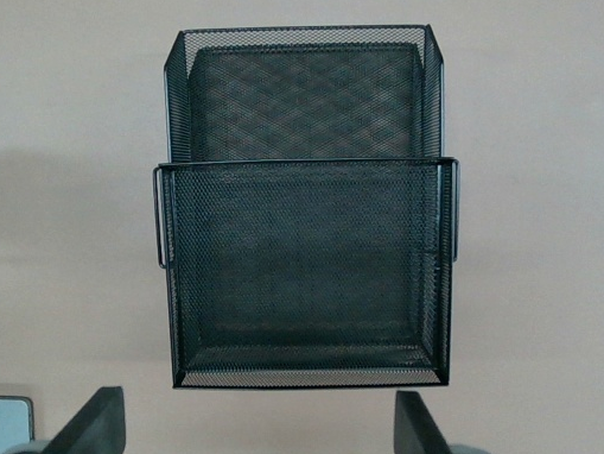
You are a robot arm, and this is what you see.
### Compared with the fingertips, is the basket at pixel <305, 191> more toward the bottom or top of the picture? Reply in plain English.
The basket at pixel <305, 191> is closer to the top edge than the fingertips.

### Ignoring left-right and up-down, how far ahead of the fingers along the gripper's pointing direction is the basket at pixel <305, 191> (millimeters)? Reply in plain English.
The approach depth from the fingertips to the basket at pixel <305, 191> is about 381 millimeters.

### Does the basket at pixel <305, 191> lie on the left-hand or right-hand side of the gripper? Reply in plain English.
Horizontally, the basket at pixel <305, 191> is offset from the gripper to the right.

